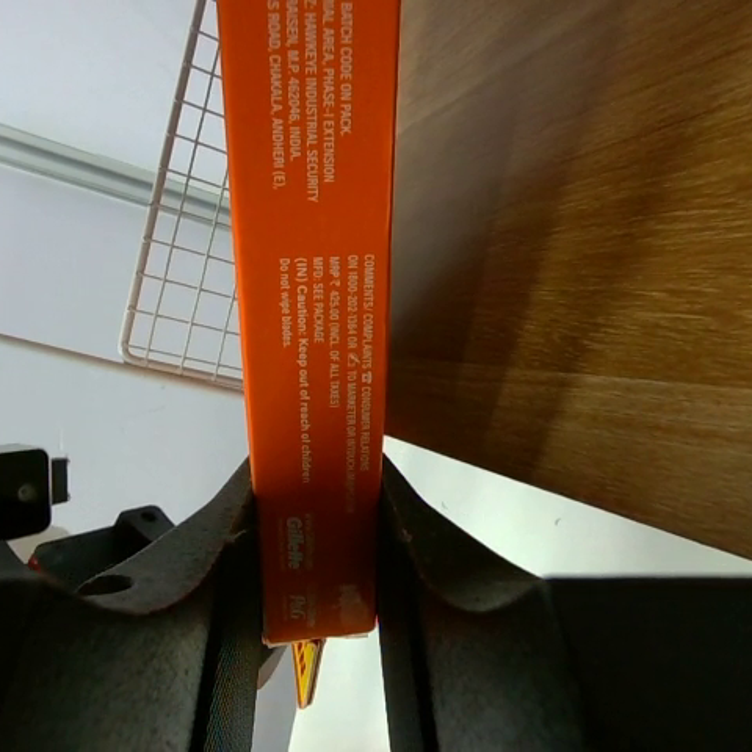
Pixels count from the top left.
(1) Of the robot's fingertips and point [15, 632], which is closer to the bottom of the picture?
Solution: point [15, 632]
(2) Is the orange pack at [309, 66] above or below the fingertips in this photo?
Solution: above
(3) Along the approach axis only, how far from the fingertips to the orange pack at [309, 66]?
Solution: 0.3 in
